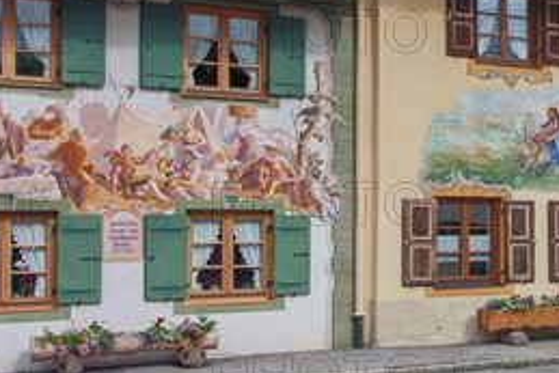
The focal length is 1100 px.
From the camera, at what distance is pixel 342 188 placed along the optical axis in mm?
14849

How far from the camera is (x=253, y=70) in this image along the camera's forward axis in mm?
14549

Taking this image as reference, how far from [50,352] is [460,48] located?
22.5 feet

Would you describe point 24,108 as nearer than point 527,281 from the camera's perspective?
Yes

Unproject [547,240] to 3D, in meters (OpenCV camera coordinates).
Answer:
(3.93, 0.81, 16.06)

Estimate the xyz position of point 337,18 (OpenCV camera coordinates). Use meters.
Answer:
(0.77, -2.26, 14.75)

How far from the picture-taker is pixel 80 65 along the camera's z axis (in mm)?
13562

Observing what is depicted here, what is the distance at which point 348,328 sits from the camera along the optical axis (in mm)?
14891

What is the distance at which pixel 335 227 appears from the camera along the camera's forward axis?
14.8 m

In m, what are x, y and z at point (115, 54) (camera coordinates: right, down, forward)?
(-2.00, -1.62, 13.80)

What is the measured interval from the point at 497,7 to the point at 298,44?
3328mm

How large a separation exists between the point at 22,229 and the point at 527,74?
7.35m

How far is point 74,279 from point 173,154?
190 centimetres

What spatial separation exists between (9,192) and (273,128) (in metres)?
3.33

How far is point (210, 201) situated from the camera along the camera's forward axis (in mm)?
14190

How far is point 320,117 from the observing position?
1472cm

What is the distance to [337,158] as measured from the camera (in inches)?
584

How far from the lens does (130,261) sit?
13836 millimetres

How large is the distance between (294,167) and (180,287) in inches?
83.9
